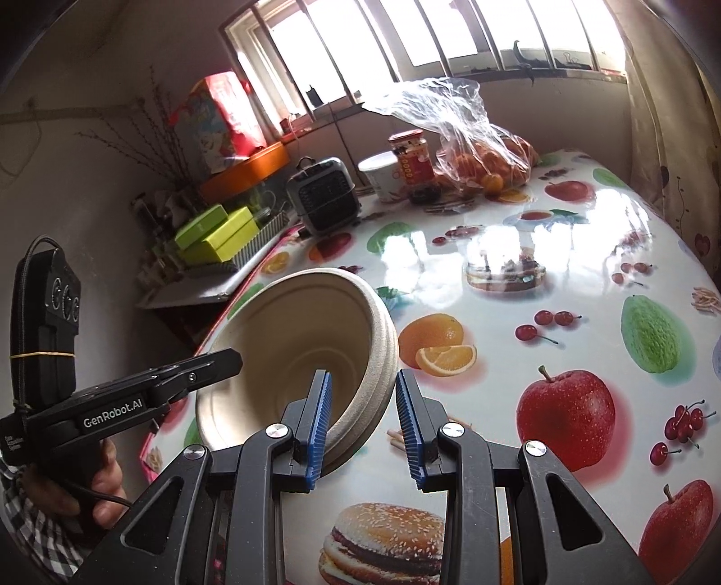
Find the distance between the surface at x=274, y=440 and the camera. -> 7.3 cm.
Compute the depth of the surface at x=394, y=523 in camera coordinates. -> 14.4 cm.
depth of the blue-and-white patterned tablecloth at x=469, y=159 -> No blue-and-white patterned tablecloth in this image.
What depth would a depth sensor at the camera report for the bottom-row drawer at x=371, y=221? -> Not in view.
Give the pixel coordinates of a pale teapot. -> Not in the image.
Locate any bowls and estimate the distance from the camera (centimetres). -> x=289, y=342, 19.5 cm
